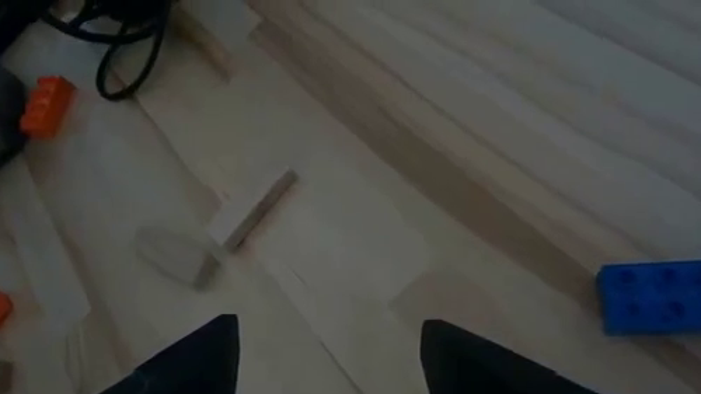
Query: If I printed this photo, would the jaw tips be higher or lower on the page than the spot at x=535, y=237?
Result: In the photo, the jaw tips appear lower than the spot at x=535, y=237.
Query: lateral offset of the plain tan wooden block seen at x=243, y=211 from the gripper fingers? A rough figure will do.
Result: Looks like 2 in to the left.
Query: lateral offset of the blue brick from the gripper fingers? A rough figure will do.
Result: Looks like 7 in to the right.
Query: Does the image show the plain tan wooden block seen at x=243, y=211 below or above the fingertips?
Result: The plain tan wooden block seen at x=243, y=211 appears above the fingertips in the image.
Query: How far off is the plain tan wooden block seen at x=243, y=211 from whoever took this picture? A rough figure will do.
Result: Approximately 13 in.
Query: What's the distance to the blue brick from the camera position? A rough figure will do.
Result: Looks like 8 in.
